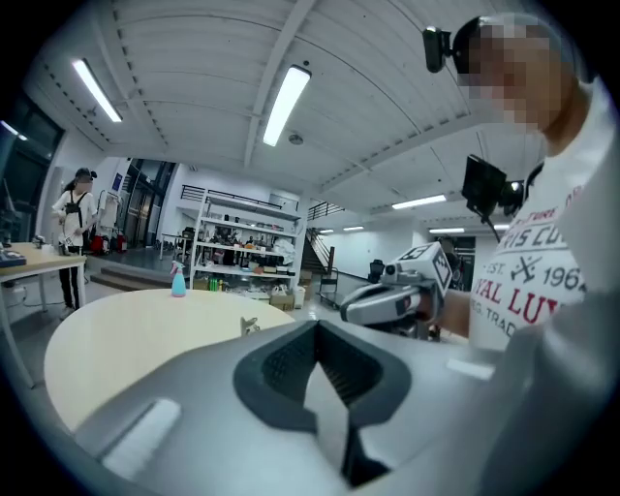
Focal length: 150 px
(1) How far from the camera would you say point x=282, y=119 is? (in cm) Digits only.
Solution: 131.9
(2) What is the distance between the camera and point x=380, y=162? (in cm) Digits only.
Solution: 206.3
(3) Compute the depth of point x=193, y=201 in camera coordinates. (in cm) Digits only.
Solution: 567.8
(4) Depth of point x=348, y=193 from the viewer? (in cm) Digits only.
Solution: 377.1
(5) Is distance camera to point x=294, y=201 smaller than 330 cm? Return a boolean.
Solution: false
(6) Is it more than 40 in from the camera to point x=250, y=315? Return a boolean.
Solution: false
